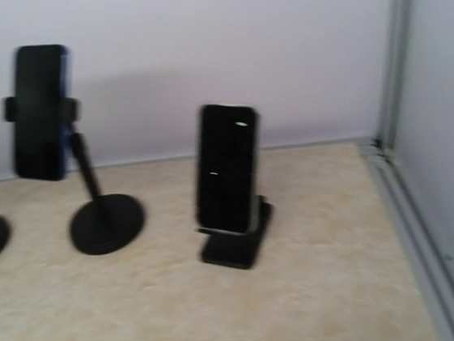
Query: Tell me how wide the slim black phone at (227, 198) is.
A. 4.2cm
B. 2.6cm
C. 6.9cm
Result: C
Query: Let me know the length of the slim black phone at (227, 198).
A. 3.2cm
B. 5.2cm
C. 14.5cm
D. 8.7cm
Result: C
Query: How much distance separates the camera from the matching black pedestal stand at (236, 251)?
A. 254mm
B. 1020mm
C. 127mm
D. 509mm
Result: D
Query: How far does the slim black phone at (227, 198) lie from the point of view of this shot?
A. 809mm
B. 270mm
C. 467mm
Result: C
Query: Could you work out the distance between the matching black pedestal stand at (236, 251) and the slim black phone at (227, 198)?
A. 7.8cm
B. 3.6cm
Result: A
